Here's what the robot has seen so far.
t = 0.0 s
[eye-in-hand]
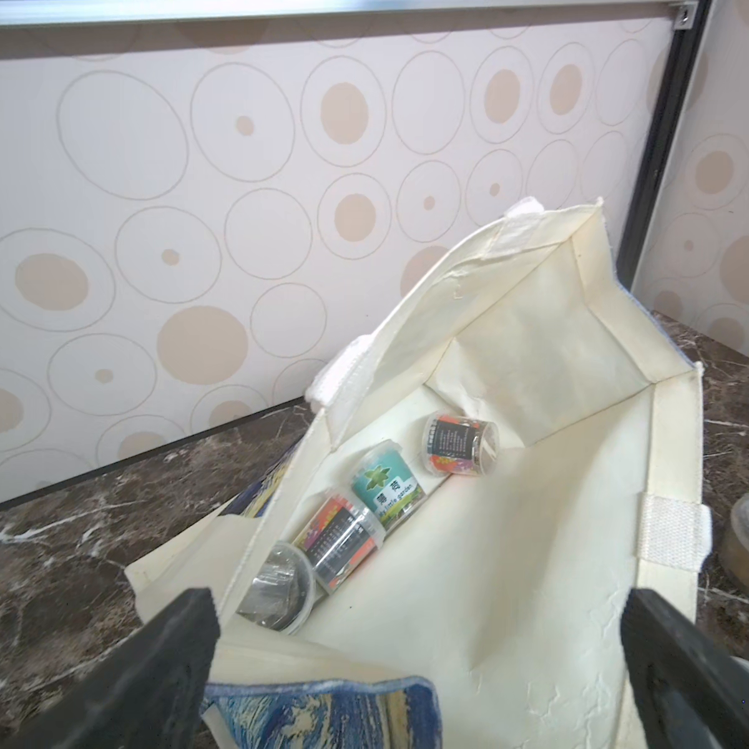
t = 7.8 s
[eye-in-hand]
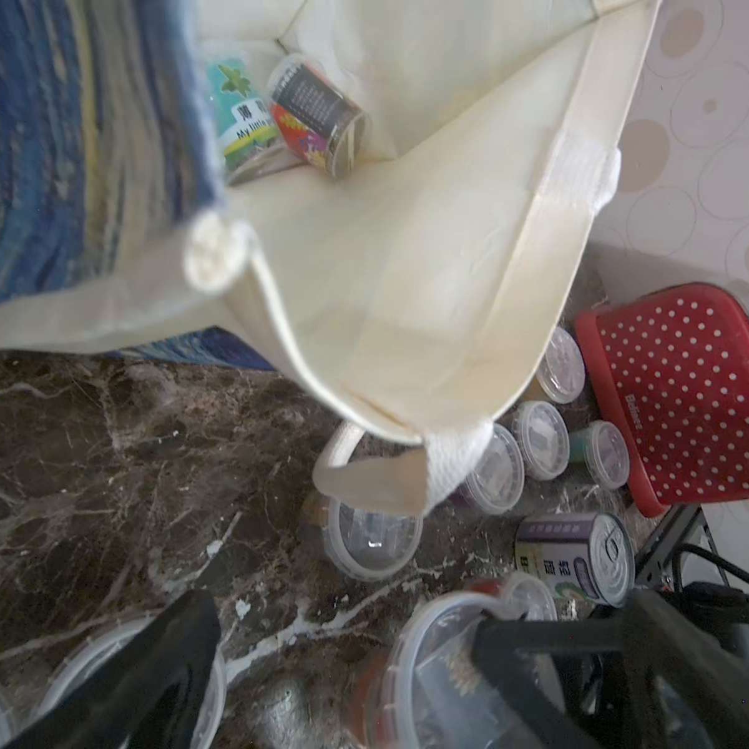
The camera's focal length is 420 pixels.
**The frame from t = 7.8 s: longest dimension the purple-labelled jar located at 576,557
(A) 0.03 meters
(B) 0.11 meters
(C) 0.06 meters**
B

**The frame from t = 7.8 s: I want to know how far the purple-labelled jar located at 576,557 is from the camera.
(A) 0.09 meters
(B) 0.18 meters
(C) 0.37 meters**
C

